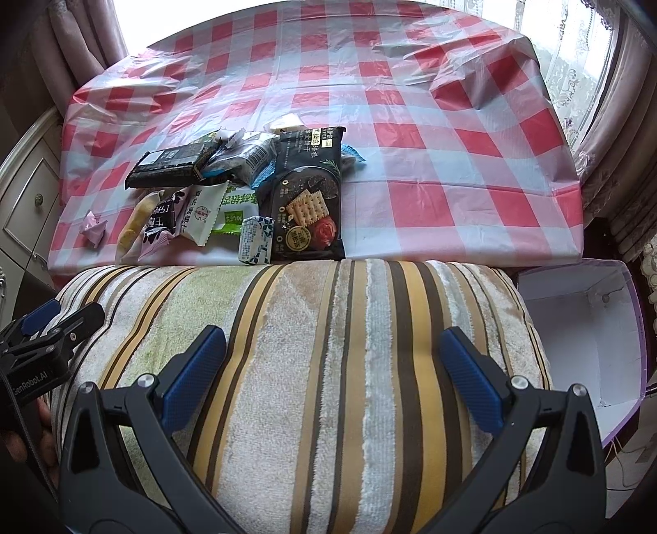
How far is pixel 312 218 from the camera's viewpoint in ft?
0.610

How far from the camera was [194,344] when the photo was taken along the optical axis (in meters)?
0.087

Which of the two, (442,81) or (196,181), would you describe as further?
(442,81)

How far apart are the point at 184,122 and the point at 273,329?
41.9 cm

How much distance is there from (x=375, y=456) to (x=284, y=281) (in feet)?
0.325

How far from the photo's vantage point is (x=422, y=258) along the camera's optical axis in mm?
189

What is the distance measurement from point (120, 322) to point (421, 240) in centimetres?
22.8

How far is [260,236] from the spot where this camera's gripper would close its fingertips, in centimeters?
8.8

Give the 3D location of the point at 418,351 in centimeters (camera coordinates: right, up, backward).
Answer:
(3.8, -4.2, -10.1)

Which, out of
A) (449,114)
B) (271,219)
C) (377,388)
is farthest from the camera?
(449,114)

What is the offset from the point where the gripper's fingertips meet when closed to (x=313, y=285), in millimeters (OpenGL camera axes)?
(-11, 21, -2)

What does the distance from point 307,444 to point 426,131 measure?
33.0 centimetres

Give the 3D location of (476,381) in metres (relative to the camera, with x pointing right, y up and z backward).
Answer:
(0.051, -0.045, -0.071)

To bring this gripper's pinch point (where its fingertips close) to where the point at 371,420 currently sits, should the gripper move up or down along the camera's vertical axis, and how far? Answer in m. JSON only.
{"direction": "down", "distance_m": 0.024}

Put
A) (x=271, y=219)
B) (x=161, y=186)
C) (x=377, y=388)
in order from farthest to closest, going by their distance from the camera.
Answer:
1. (x=161, y=186)
2. (x=271, y=219)
3. (x=377, y=388)

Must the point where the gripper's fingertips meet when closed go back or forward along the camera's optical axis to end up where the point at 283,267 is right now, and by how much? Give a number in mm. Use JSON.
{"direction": "forward", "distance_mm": 28}

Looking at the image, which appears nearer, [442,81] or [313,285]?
[313,285]

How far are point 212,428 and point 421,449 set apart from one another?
79mm

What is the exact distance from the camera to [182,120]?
344 millimetres

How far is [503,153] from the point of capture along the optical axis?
258 mm

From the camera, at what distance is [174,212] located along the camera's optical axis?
0.190 metres

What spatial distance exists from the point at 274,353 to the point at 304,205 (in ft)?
0.391

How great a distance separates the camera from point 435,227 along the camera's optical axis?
20.4 centimetres

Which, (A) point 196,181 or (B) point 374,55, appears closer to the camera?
(A) point 196,181

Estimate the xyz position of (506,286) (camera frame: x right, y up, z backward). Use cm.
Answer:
(12.7, -2.2, -15.3)

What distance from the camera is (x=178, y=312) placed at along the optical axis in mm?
118

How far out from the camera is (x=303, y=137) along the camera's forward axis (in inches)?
8.25
